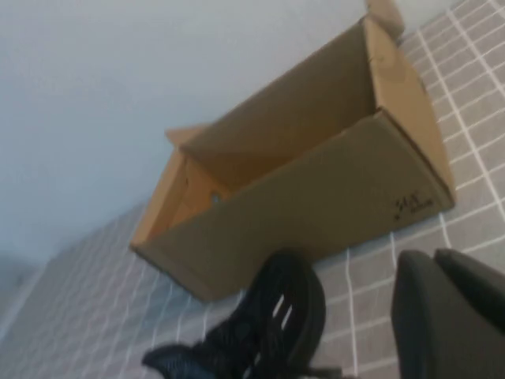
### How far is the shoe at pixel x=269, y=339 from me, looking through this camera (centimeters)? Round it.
44 centimeters

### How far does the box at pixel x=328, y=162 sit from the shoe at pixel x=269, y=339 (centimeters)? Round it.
17 centimeters

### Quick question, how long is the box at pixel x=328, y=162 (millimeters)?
350 millimeters

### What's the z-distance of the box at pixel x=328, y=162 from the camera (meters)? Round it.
0.41 meters

